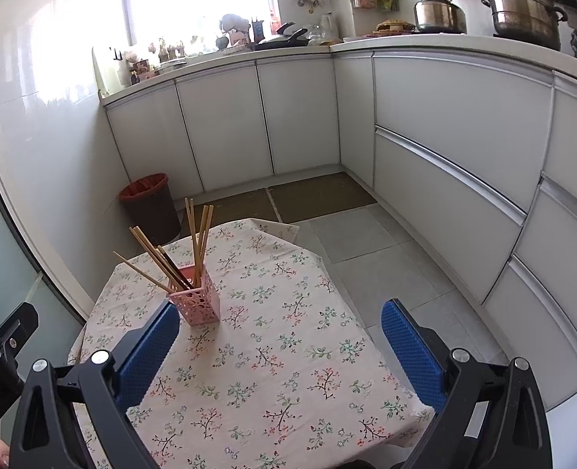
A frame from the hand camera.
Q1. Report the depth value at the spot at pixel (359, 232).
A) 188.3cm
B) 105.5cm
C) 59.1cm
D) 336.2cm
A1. B

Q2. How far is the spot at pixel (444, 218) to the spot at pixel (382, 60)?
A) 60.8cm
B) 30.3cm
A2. A

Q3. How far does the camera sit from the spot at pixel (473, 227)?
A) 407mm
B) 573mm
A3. B

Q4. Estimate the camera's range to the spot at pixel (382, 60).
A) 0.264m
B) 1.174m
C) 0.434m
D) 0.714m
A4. D

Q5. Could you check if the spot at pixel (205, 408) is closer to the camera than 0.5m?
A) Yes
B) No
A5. A

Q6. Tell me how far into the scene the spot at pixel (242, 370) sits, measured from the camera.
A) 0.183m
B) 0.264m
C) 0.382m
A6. C

